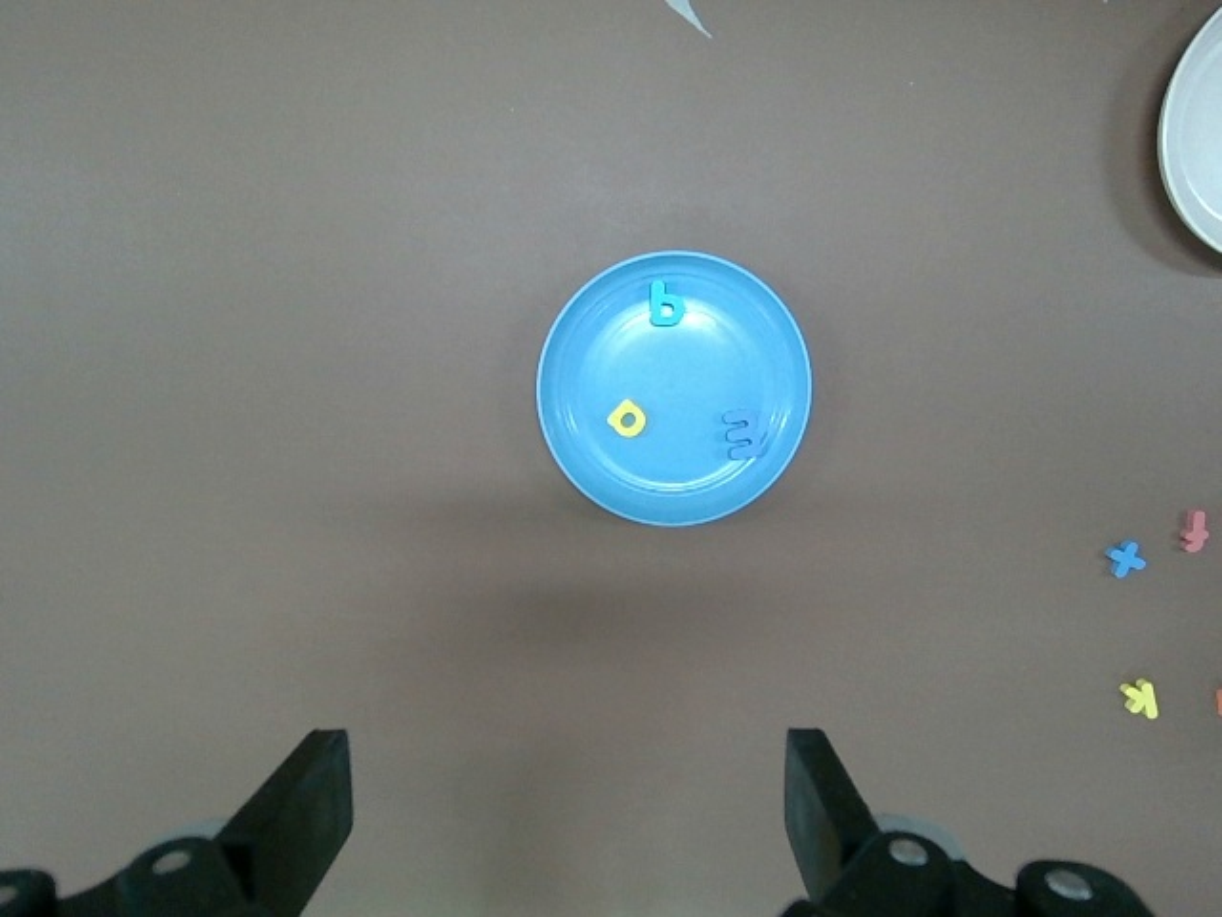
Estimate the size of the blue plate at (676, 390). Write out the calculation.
Physical size ≈ 19.6 cm
Opposite edges: (537, 388), (812, 388)
Apparent size = 812 − 537 = 275 px
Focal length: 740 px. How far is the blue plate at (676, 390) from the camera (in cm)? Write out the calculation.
Distance from the camera = focal length × physical size ÷ apparent size = 740 × 19.6 ÷ 275 = 52.7 cm
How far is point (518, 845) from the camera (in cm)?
62.0
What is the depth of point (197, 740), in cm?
60.3
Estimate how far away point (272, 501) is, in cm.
56.8
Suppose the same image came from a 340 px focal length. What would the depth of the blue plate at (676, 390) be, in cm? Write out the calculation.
Distance from the camera = focal length × physical size ÷ apparent size = 340 × 19.6 ÷ 275 = 24.2 cm
